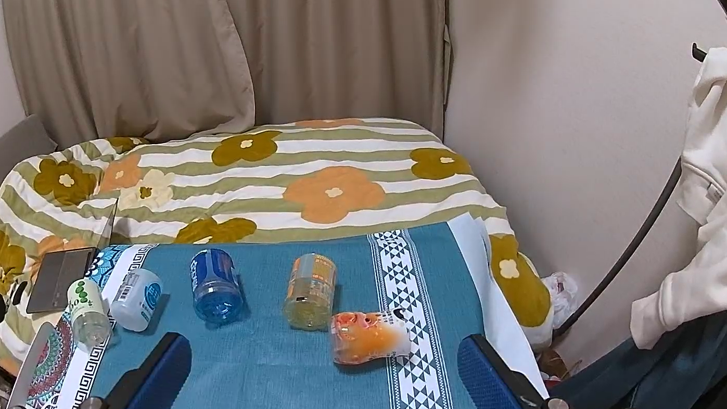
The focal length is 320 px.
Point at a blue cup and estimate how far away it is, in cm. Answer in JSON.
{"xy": [217, 285], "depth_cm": 37.3}
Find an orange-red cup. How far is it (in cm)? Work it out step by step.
Location: (368, 337)
Edge pixels: (331, 340), (408, 333)
Span in the image = sqrt((408 - 331)^2 + (340 - 333)^2) = 77 px
Physical span ≈ 8.2 cm
Distance from the camera = focal length * physical span / span in the image = 320 * 8.2 / 77 = 34.1 cm
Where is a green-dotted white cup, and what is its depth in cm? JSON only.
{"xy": [88, 314], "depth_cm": 34.4}
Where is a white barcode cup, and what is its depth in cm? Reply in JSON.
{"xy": [140, 293], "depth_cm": 37.7}
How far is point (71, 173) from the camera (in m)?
1.04
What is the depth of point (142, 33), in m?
1.01
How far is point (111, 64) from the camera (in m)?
1.08
